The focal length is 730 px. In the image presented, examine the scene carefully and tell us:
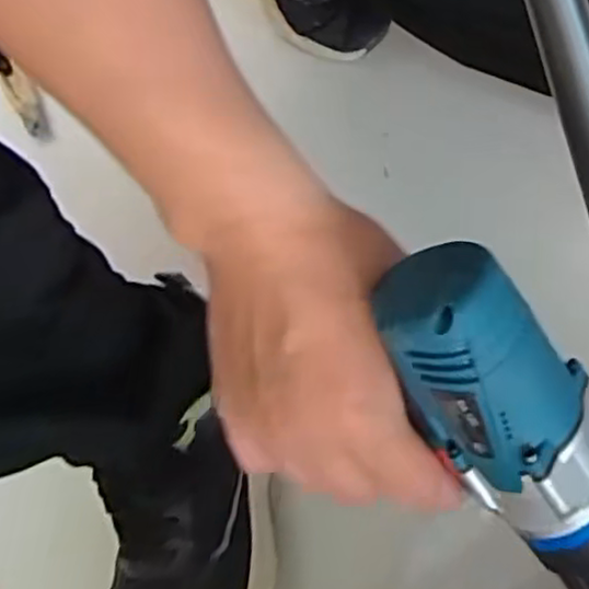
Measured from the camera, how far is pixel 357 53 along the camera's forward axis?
67.1 centimetres

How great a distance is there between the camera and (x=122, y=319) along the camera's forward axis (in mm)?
470

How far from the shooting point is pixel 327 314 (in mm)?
280

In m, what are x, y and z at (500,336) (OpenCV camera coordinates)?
(0.070, 0.014, 0.245)

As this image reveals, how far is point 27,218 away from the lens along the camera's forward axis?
14.81 inches

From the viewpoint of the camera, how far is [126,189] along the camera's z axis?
790mm

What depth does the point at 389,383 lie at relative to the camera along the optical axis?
0.281 meters

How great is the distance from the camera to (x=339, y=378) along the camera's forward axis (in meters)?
0.278

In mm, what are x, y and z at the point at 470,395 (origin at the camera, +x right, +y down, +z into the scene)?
(60, 33, 251)

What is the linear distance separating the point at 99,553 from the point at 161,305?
23.4 cm

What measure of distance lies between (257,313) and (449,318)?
8.0cm

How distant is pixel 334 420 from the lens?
281 mm

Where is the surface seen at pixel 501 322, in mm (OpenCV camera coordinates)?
(71, 9, 246)

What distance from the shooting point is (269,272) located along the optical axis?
0.280 metres
